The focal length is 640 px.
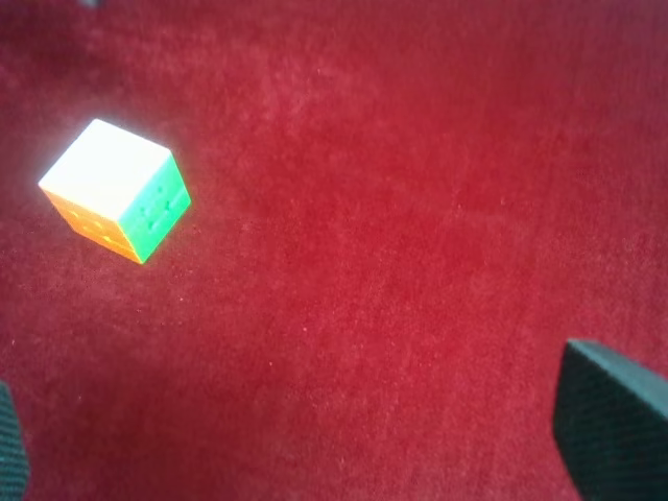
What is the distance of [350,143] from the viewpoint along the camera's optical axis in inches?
18.13

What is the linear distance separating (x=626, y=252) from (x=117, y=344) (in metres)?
0.324

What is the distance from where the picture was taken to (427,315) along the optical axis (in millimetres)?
394

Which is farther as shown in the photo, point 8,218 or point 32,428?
point 8,218

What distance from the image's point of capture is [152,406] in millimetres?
366

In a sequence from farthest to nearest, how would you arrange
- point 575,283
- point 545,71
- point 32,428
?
point 545,71 > point 575,283 > point 32,428

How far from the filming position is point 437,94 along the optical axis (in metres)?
0.483

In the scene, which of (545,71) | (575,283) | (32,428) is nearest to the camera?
(32,428)

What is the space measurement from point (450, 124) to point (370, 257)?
0.127 m

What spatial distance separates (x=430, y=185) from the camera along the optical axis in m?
0.442

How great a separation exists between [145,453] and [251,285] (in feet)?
0.378

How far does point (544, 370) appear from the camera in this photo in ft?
1.235

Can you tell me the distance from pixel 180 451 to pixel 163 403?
30 mm

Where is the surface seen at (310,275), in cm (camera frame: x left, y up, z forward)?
(1.9, -0.7, 40.8)

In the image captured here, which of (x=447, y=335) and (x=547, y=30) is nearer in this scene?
(x=447, y=335)

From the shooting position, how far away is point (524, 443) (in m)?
0.355

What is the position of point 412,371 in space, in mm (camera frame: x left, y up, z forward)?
(-43, -63, 376)

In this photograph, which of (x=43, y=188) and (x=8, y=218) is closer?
(x=43, y=188)

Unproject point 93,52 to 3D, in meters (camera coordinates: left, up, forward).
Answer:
(0.193, 0.165, 0.506)

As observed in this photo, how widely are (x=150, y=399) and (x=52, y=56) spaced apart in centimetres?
29.8

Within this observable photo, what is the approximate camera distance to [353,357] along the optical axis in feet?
1.248

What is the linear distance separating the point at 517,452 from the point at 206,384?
7.04 inches

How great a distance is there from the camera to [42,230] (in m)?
0.426
